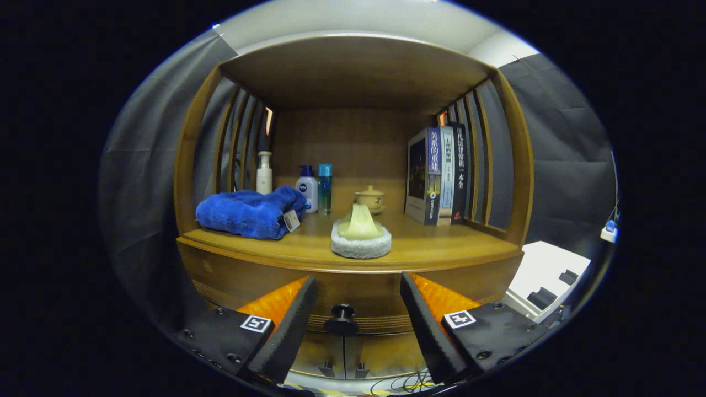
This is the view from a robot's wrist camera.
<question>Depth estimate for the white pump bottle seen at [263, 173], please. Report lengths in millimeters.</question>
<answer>443 millimeters.</answer>
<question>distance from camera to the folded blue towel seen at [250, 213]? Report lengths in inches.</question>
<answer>9.0 inches.</answer>
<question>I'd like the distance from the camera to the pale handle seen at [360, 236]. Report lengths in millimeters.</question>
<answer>203 millimeters.</answer>
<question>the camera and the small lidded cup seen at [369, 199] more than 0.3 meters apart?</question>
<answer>Yes.</answer>
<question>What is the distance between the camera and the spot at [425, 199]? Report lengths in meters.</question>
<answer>0.377 meters.</answer>
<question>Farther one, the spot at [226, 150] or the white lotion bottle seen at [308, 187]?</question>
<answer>The white lotion bottle seen at [308, 187].</answer>
